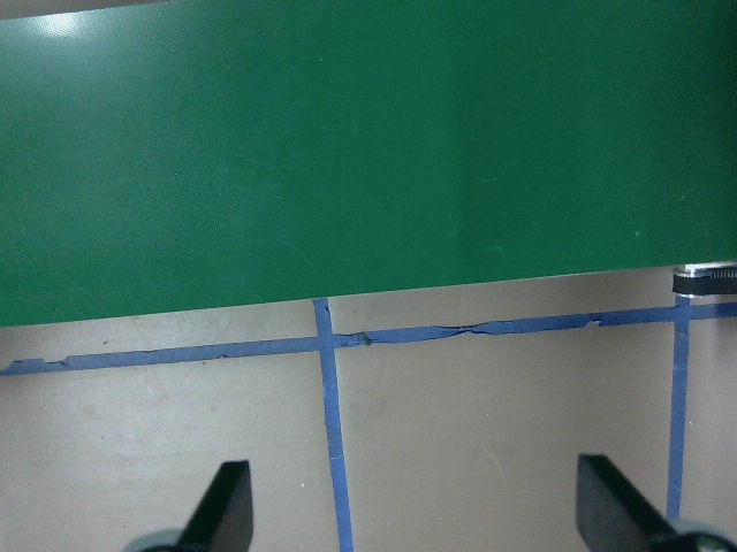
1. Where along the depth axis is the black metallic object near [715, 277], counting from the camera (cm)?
30.2
